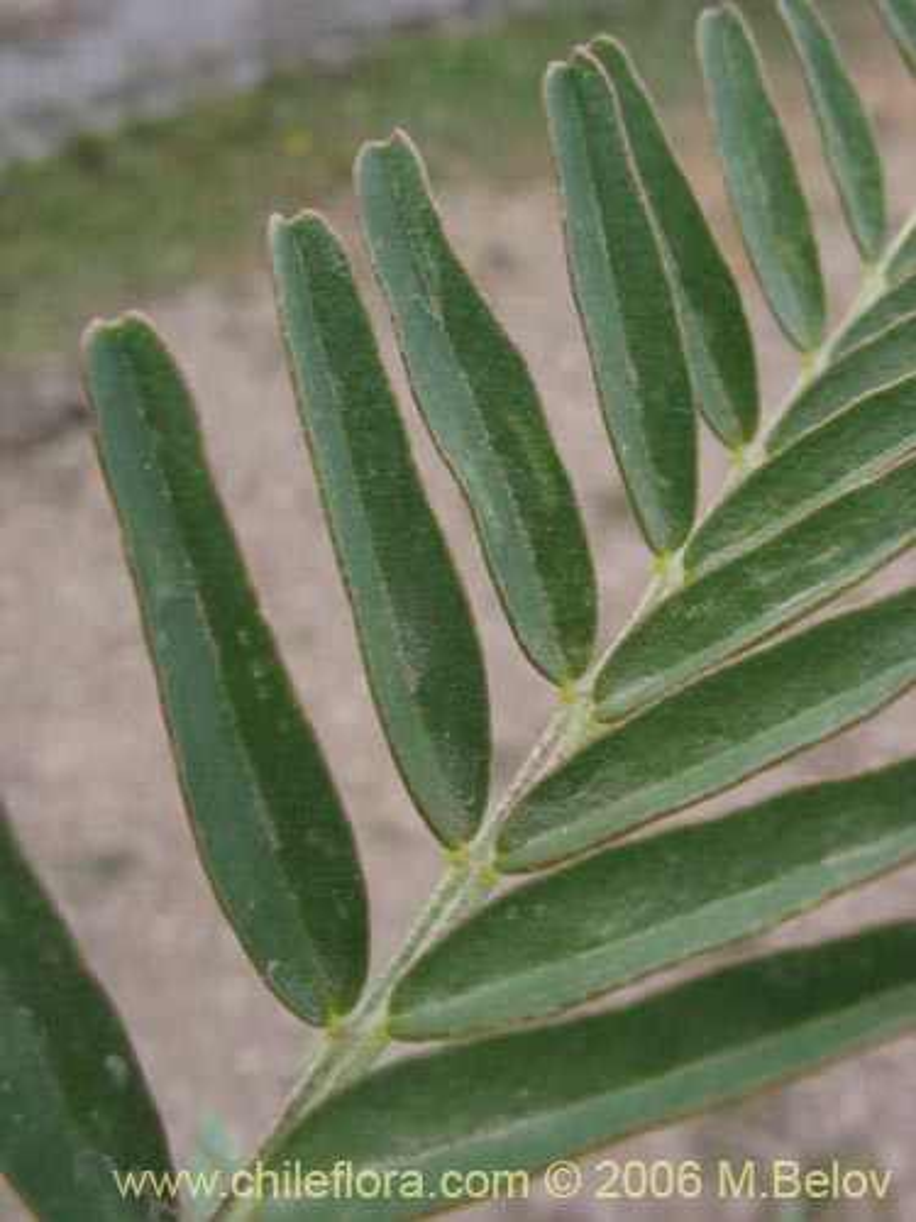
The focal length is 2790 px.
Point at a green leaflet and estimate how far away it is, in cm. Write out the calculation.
Pixel: (225, 687)
Edge pixels: (108, 326), (328, 1020)
Apparent size = √((328 - 108)² + (1020 - 326)²) = 728 px
True size ≈ 2.5 cm
Distance = focal length · true size / apparent size = 2790 · 2.5 / 728 = 9.6 cm
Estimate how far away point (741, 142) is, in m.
0.126
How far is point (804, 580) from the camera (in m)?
0.100
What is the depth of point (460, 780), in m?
0.101
